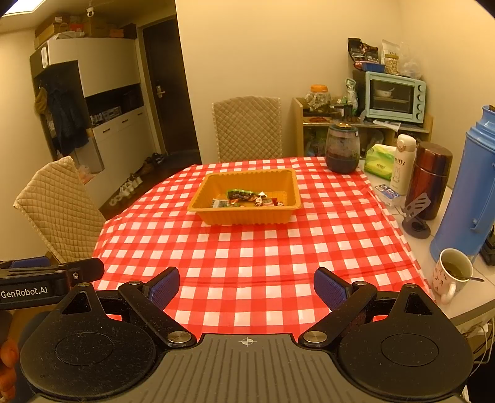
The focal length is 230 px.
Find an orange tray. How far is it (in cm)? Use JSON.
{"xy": [294, 185], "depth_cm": 60.9}
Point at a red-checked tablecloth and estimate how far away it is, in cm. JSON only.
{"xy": [263, 248], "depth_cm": 52.6}
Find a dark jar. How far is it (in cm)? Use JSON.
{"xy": [342, 148], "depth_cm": 72.8}
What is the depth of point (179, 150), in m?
3.530
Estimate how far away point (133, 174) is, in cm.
282.3
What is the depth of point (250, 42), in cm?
129.3
